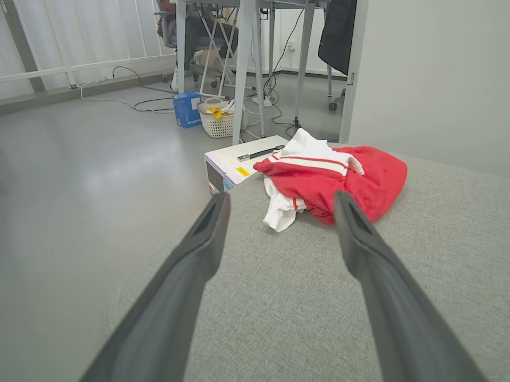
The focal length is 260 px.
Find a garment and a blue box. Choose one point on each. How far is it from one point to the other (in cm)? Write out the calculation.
Garment: pixel (313, 170), depth: about 30.6 cm
Blue box: pixel (185, 100), depth: about 141.3 cm
Gap in the image plane: about 67.5 cm
Depth gap = 141.3 - 30.6 = 110.7 cm
Distance = sqrt(gap in the image plane^2 + depth gap^2) = sqrt(67.5^2 + 110.7^2) = 129.7 cm
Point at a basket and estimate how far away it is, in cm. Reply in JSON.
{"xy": [219, 126], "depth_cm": 131.0}
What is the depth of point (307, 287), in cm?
23.4
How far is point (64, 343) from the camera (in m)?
0.531
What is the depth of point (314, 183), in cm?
28.6
